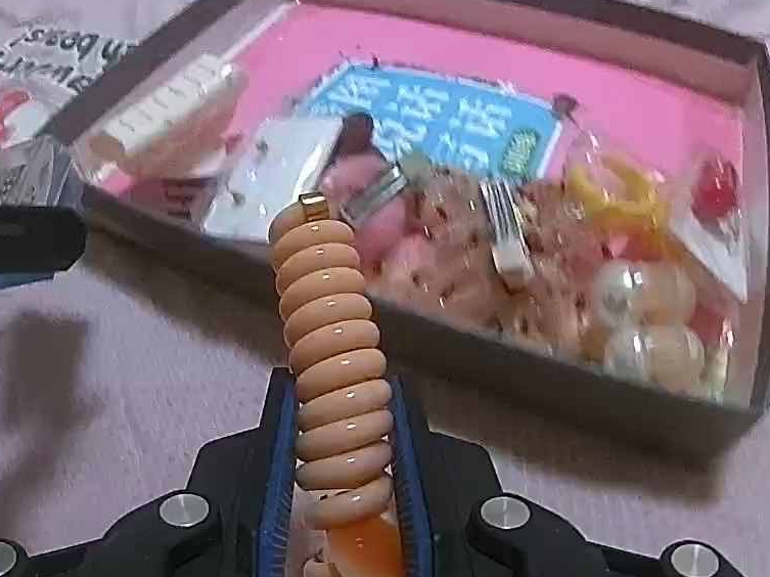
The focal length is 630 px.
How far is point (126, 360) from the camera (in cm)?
21.8
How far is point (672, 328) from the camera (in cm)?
17.5
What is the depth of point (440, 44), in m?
0.344
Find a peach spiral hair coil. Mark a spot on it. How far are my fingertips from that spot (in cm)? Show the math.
Where the fingertips would meet: pixel (347, 409), depth ~ 12.9 cm
Peach spiral hair coil: pixel (345, 424), depth ~ 10.5 cm
Ahead = object depth - fingertip depth = 10.5 - 12.9 = -2.4 cm
Right of the fingertips ~ -0.1 cm
Down from the fingertips ~ -0.4 cm
Straight-line distance = sqrt(ahead**2 + right**2 + down**2) = sqrt((-2.4)**2 + (-0.1)**2 + (-0.4)**2) = 2.4 cm
